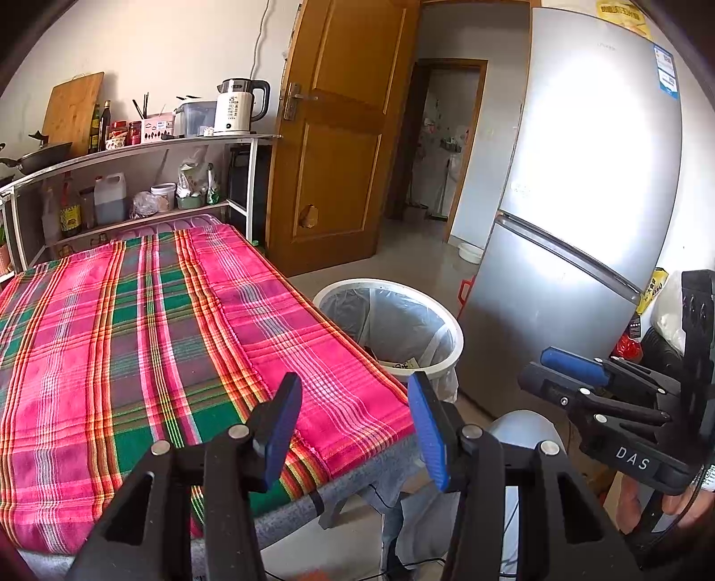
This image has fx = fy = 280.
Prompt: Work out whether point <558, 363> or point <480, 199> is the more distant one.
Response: Point <480, 199>.

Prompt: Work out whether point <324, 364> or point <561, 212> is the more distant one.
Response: Point <561, 212>.

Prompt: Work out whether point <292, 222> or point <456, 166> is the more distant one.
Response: Point <456, 166>.

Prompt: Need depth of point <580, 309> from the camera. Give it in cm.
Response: 52.9 cm.

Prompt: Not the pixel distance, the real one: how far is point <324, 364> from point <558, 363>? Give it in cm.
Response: 20.5 cm.

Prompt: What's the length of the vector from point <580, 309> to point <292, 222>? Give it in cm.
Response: 122.4 cm.

